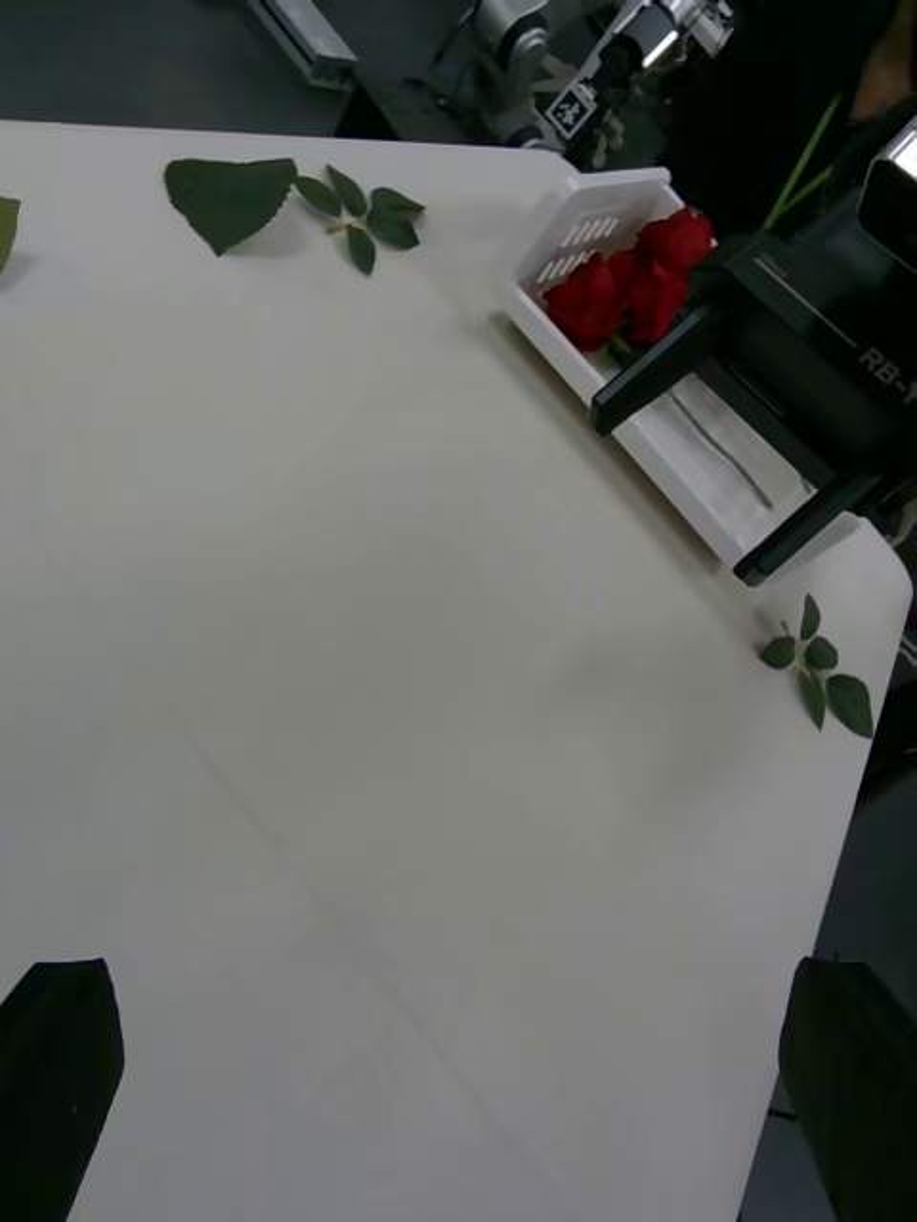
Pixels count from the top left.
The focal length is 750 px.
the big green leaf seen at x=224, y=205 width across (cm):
7
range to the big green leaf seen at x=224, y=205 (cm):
50
